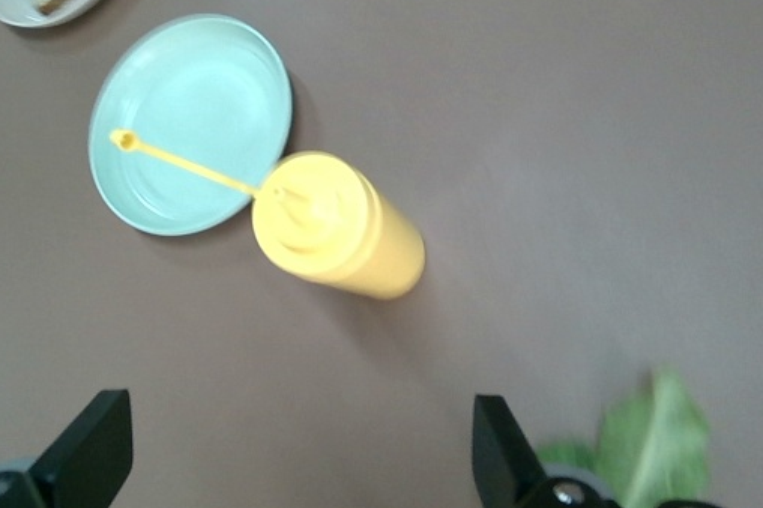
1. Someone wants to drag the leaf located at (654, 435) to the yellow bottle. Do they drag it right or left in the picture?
left
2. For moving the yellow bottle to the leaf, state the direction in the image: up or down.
down
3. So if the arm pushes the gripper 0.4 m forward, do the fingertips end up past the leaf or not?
yep
